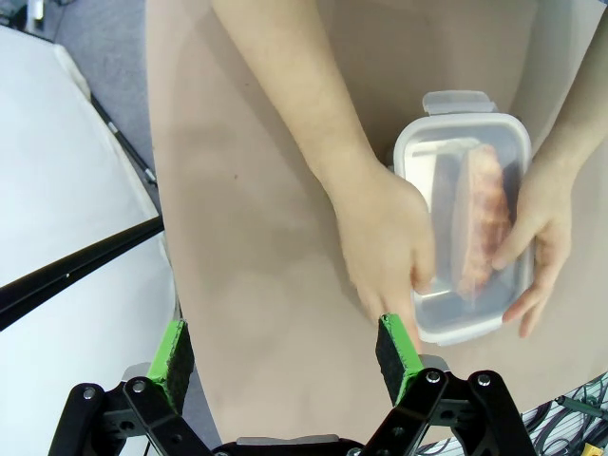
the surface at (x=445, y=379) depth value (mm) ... 96
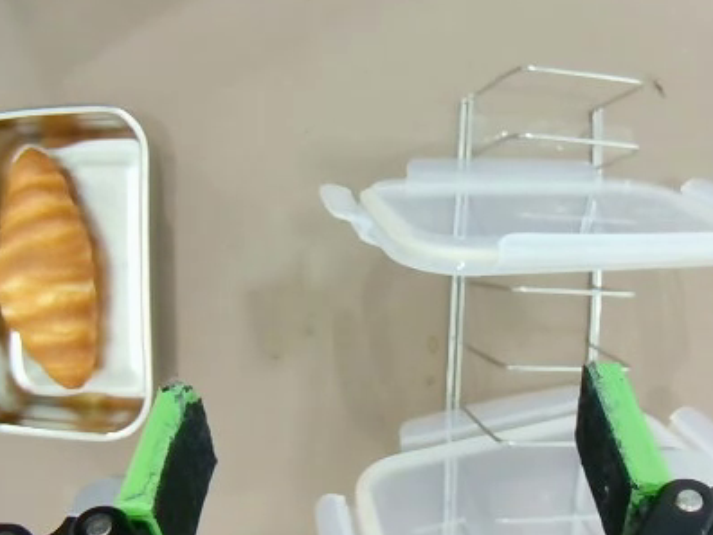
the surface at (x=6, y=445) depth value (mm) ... 400
